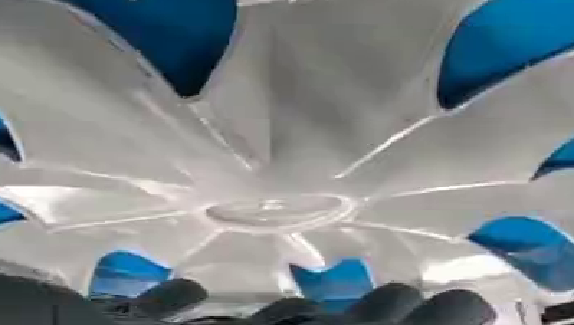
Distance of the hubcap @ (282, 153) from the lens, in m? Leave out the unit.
0.234
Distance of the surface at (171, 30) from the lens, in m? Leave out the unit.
0.192
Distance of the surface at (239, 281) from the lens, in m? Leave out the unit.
0.346
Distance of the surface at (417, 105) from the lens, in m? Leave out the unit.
0.214
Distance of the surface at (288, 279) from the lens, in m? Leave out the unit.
0.350
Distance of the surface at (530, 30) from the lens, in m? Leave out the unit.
0.193
